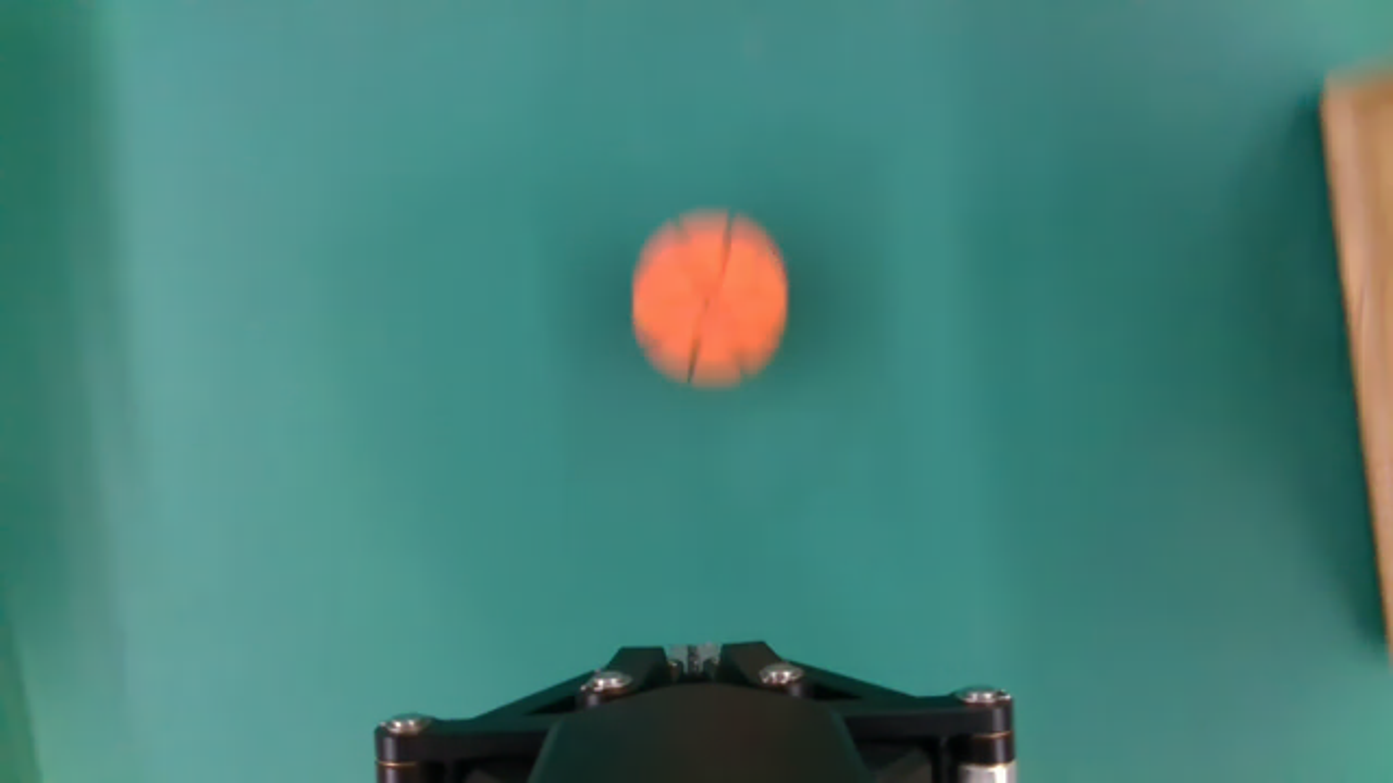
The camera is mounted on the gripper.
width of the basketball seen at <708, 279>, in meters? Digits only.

0.06

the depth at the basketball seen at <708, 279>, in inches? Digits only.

14

